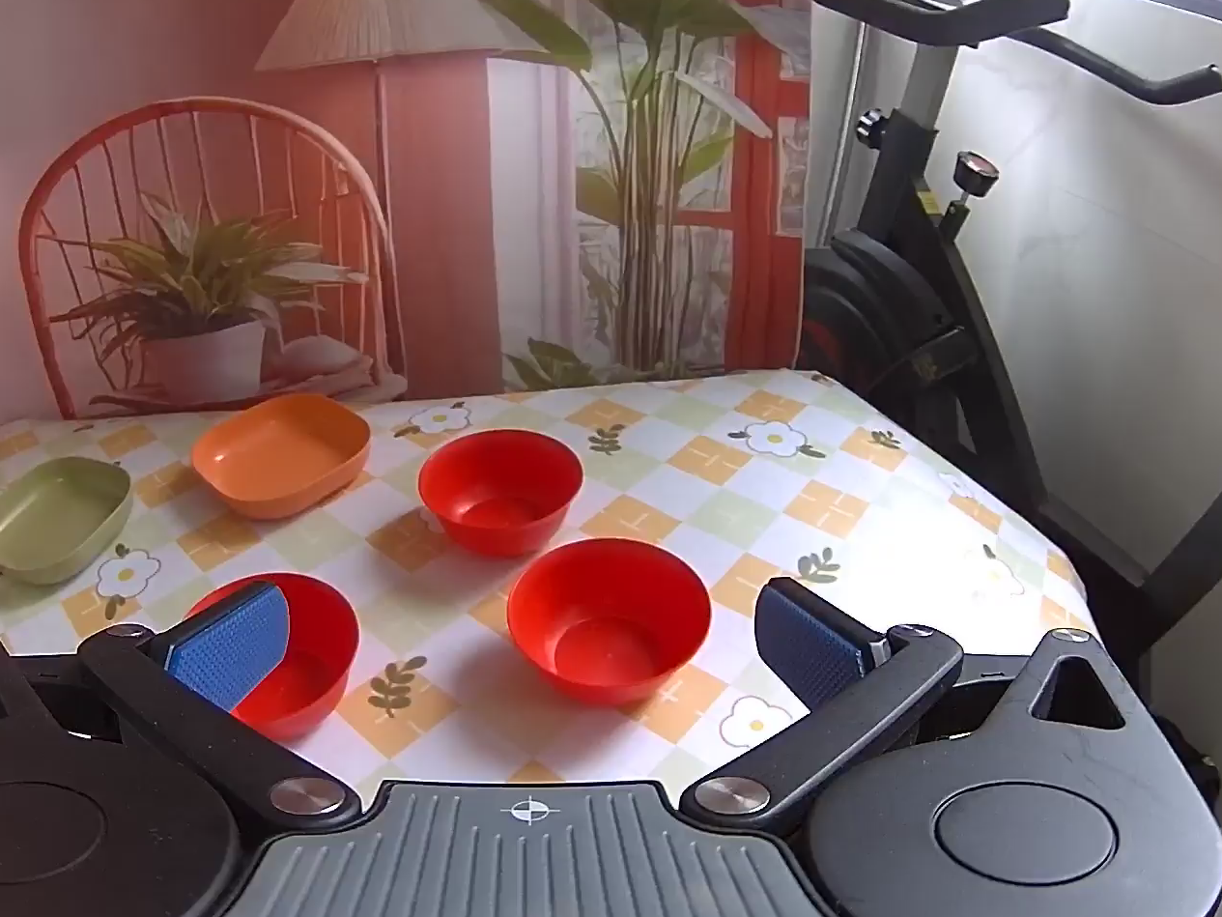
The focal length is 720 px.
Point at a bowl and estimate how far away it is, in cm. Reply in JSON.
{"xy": [605, 615], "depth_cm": 45.8}
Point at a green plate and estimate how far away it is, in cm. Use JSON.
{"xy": [47, 527], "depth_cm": 54.2}
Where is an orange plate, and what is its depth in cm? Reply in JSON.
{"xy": [277, 457], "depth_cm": 63.4}
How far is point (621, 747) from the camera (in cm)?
37.9
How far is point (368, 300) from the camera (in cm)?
77.6
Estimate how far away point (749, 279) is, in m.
0.86
